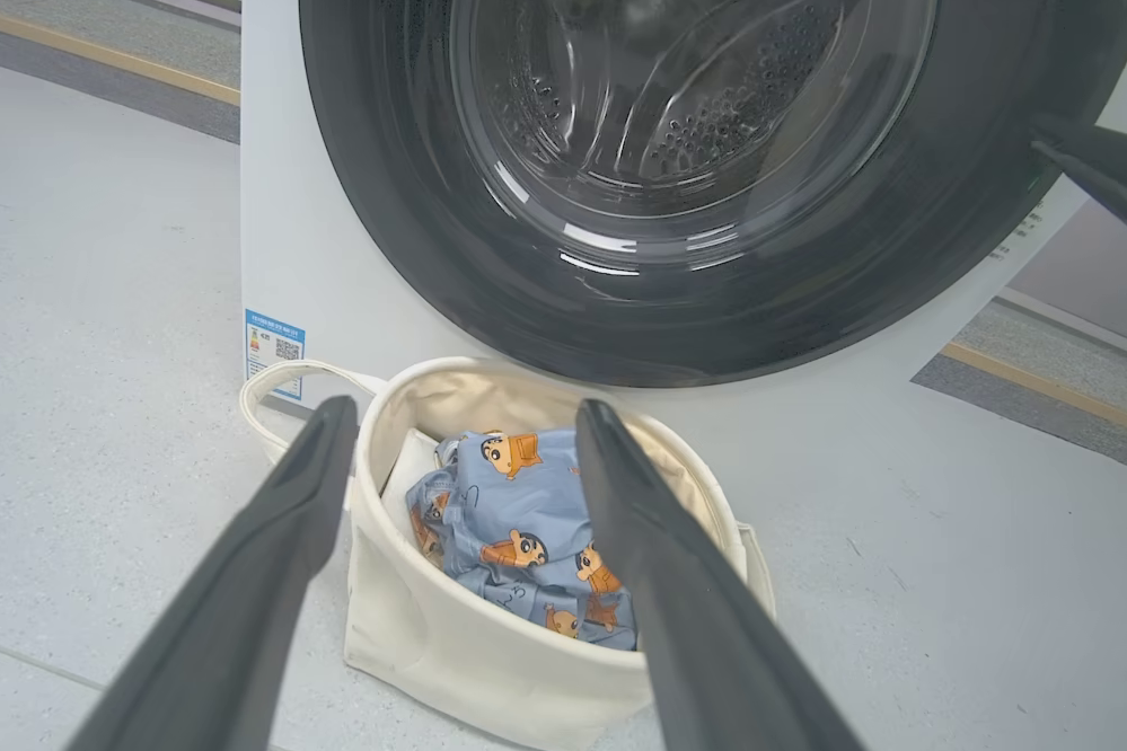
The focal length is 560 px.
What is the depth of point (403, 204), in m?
0.425
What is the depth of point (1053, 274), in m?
1.289
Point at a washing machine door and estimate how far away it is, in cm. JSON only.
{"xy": [397, 187], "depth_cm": 41.8}
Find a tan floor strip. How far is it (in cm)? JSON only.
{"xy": [1074, 394], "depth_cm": 108.6}
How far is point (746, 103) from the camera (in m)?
0.385
